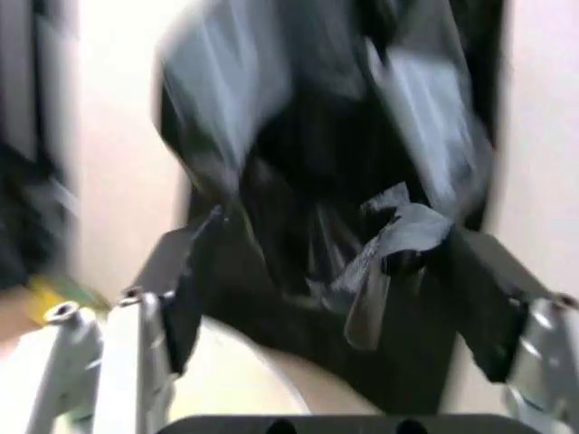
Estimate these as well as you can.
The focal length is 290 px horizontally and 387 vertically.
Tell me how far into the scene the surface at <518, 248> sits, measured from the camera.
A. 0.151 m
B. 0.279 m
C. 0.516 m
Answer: B.
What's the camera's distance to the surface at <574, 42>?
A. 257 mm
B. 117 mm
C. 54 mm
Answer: A.
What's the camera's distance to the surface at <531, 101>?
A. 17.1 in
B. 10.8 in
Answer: B.
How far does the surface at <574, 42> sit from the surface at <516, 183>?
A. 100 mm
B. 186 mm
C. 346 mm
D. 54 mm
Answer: A.
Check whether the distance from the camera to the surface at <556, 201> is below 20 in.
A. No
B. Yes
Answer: B.
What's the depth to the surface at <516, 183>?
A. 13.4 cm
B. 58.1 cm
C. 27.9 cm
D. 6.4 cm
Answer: C.
